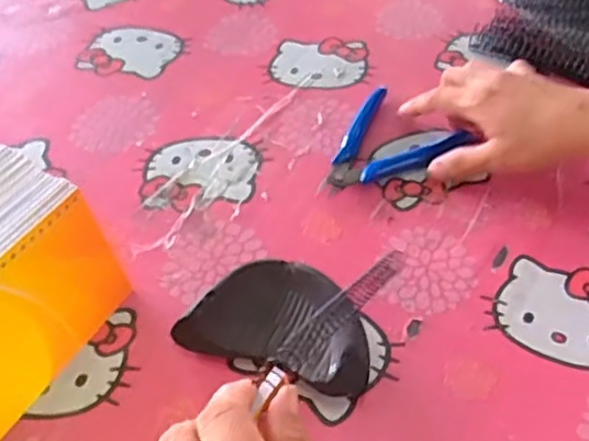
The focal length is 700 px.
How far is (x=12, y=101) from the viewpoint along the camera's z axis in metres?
0.561

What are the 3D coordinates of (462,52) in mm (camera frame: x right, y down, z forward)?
(144, -145, 596)

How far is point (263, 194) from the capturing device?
481mm

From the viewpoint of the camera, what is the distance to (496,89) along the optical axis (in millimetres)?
453

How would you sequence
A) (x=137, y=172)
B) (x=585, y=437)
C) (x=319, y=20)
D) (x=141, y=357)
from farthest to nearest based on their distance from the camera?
(x=319, y=20), (x=137, y=172), (x=141, y=357), (x=585, y=437)

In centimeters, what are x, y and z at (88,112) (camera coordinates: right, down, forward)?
(-15.8, -8.3, 55.0)

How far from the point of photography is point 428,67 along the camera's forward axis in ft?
1.891

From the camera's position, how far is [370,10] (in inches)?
25.27

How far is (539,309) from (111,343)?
0.250m

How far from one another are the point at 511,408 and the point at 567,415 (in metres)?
0.029

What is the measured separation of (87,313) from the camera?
40.1 cm

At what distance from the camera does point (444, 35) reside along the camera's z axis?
614 millimetres

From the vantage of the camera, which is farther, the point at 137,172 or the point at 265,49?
the point at 265,49

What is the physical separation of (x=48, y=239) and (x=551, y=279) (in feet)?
0.960

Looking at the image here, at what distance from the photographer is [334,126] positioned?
530 millimetres

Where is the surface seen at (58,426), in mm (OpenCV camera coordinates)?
(-121, 106, 369)

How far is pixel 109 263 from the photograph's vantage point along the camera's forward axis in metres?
0.408

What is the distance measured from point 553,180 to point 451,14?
0.221 m

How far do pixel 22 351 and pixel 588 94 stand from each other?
1.185 ft

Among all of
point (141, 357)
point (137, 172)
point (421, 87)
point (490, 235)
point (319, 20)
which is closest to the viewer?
point (141, 357)

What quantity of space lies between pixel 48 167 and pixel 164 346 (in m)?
0.184

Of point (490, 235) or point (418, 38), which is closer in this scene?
point (490, 235)

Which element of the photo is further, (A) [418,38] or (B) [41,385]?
(A) [418,38]
